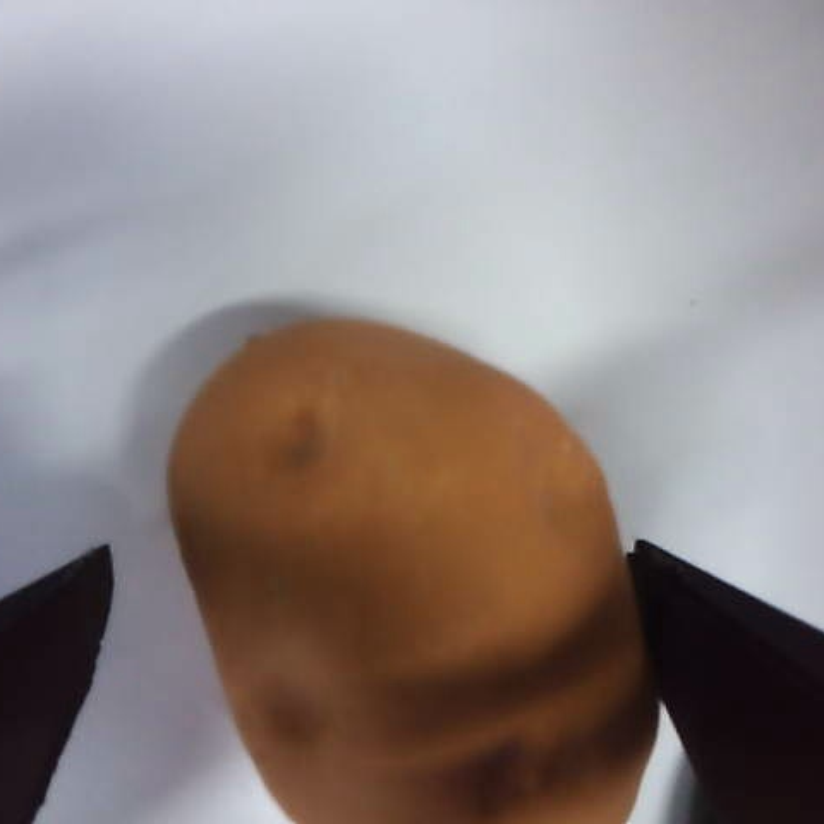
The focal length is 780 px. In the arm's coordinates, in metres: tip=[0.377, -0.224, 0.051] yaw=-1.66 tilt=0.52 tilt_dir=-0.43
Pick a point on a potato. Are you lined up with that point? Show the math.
Potato: at (404, 575)
Where the gripper would land: (373, 570)
Gap right in the picture: about -0.002 m
Gap up in the picture: about 0.002 m
Picture right, in the arm's axes = (cos(yaw), sin(yaw)) = (cos(-1.66), sin(-1.66)) = (-0.089, -0.996)
Picture up, in the arm's axes = (-sin(yaw), cos(yaw)) = (0.996, -0.089)
Move = gap right * picture right + gap up * picture up = -0.002 * (-0.089, -0.996) + 0.002 * (0.996, -0.089) = (0.002, 0.002) m
Target = tip + move = (0.377, -0.224) + (0.002, 0.002) = (0.379, -0.222) m
Distance to move = sqrt(0.002^2 + 0.002^2) = 0.003 m
Lined up (within 0.02 m)? 0.003 < 0.02, so yes
